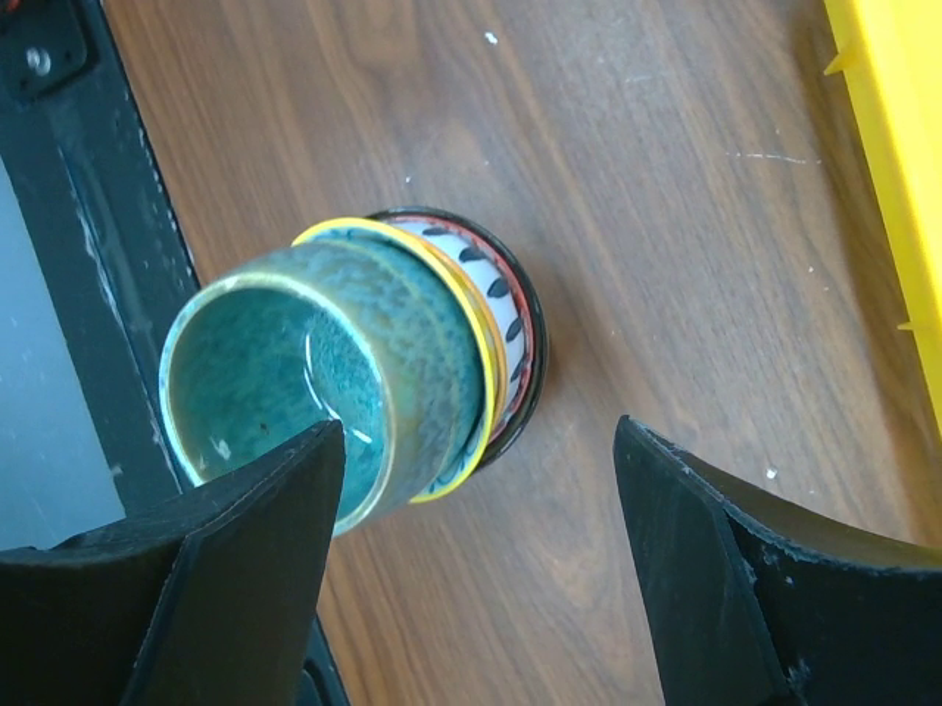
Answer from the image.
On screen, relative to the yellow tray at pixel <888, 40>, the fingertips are lower.
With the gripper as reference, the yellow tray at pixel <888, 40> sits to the right.
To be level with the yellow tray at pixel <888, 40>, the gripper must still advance 150 mm.
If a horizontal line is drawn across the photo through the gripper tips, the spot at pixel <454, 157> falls above it.
